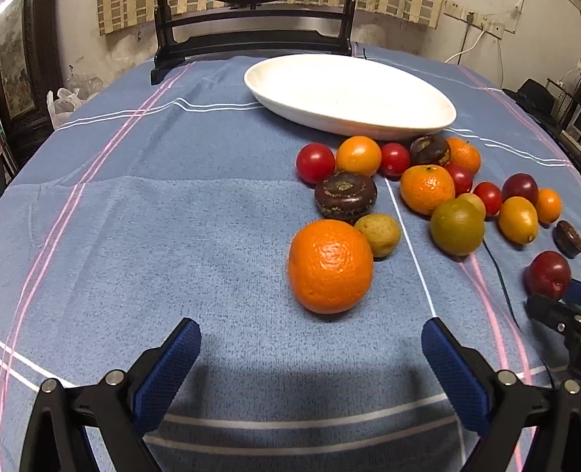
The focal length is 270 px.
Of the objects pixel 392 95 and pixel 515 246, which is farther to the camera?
pixel 392 95

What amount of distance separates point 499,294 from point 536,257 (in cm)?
4.3

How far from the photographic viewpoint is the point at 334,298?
114mm

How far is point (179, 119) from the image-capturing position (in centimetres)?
26.6

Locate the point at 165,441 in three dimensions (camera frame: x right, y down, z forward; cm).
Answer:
(-6.2, 9.6, 9.0)

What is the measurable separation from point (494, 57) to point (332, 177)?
1410 mm

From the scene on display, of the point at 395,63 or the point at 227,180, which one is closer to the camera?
the point at 227,180

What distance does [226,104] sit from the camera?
29.1 centimetres

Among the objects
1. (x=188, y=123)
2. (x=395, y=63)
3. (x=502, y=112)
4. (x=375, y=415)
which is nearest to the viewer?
(x=375, y=415)

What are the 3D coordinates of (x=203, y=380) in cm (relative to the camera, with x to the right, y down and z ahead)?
(-4.4, 6.9, 11.3)

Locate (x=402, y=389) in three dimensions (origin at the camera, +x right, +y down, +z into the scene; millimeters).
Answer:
(54, 76, 109)

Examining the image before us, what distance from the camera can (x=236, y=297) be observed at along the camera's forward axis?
14.2 cm

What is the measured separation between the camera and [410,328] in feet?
0.426

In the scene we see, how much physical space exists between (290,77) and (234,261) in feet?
0.962

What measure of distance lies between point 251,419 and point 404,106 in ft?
1.211

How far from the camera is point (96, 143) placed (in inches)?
9.72

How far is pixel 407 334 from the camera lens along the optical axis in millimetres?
127

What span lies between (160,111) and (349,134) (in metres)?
0.232

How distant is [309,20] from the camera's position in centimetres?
85.6

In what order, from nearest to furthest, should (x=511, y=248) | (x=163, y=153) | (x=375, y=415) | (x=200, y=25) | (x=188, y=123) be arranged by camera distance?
(x=375, y=415), (x=511, y=248), (x=163, y=153), (x=188, y=123), (x=200, y=25)

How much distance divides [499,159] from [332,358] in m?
0.317

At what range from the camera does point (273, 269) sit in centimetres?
15.4

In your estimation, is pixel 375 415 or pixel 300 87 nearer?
pixel 375 415
